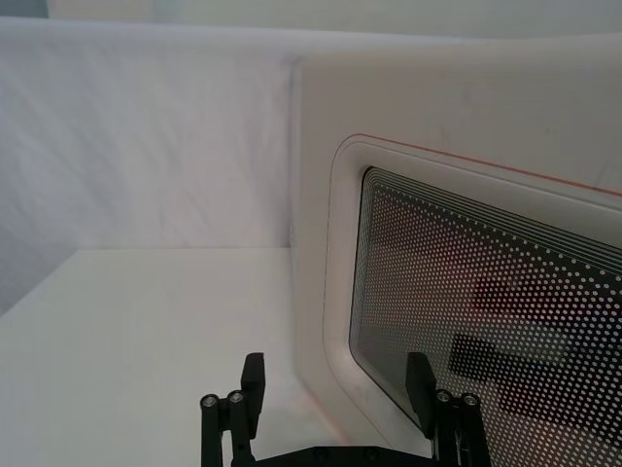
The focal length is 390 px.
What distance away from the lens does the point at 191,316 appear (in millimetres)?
405

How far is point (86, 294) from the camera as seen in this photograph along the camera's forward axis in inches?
16.82

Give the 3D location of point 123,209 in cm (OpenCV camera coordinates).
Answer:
(-26.0, -3.3, 52.4)

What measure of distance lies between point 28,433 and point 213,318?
173mm

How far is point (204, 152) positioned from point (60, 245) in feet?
0.800

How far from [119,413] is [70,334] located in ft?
0.390

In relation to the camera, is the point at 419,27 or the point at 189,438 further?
the point at 419,27

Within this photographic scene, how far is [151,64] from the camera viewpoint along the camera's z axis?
456 millimetres

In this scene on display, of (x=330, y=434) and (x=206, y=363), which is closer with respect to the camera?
(x=330, y=434)

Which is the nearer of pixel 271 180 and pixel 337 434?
pixel 337 434

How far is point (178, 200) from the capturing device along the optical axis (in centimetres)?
52.9

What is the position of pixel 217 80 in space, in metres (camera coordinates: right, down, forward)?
(-0.120, -0.189, 0.473)

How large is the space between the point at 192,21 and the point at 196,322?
0.402 metres

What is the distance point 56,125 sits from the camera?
18.54 inches

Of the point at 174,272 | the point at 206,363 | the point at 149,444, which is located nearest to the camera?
the point at 149,444

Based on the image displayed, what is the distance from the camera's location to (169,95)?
0.473 m

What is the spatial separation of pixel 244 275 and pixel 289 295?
0.071m

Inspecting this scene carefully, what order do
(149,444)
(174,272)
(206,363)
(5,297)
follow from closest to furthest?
(149,444) → (206,363) → (174,272) → (5,297)

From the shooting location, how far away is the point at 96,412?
0.290m

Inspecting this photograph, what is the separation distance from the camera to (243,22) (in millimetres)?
530

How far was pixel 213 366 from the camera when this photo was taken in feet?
1.126

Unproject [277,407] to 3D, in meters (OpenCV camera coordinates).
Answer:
(-0.030, 0.139, 0.307)

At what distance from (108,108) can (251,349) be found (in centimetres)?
34.4
